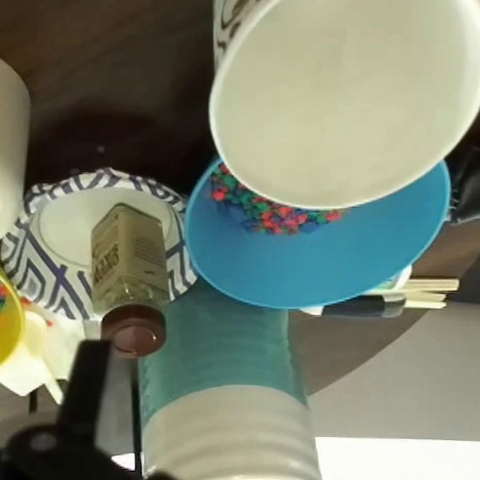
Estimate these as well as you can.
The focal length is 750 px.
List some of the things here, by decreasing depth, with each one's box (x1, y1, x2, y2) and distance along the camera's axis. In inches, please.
- white blue patterned bowl: [1, 168, 197, 319], 22.5 in
- blue bowl: [185, 160, 450, 309], 21.6 in
- small spice bottle: [92, 204, 170, 357], 19.8 in

